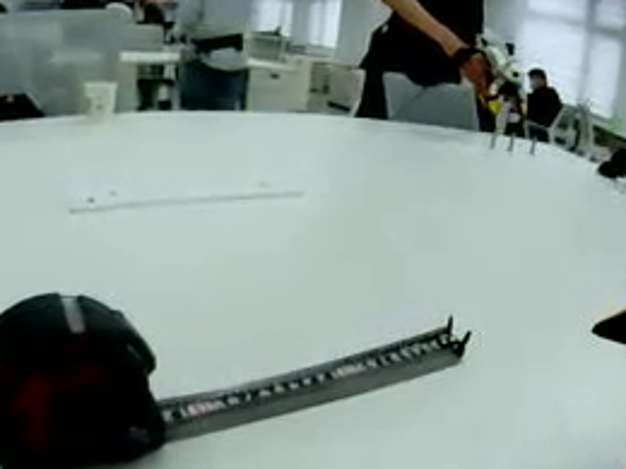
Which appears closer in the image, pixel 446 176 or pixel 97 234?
pixel 97 234

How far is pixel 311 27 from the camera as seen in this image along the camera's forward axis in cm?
592.3

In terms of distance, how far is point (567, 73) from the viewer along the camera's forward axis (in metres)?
5.39

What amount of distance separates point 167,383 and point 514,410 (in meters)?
0.23

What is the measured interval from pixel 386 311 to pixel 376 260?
0.10 m

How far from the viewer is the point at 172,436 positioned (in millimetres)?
247

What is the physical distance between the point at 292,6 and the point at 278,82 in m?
2.88

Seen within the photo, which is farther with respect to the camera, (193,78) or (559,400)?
(193,78)

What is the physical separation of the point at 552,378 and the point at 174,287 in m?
0.32

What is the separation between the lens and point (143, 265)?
427mm

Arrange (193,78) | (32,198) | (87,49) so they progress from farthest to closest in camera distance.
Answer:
(193,78) > (87,49) > (32,198)

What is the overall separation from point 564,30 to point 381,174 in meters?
5.90

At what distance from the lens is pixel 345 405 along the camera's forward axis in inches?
11.83

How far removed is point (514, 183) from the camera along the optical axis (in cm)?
101.4

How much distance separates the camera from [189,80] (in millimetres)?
2954

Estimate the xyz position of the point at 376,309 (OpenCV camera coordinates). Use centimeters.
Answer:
(5.4, 6.1, 42.2)

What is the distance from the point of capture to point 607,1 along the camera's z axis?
4.74 m

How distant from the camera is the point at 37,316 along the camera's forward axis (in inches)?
7.62

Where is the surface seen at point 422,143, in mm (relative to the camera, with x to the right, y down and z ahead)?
(272, -228, 1227)

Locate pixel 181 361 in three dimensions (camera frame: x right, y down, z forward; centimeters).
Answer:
(-8.4, 8.2, 31.3)

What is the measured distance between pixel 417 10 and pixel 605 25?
4946mm

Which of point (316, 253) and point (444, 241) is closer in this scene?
point (316, 253)

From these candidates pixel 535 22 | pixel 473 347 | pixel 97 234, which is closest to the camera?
pixel 473 347
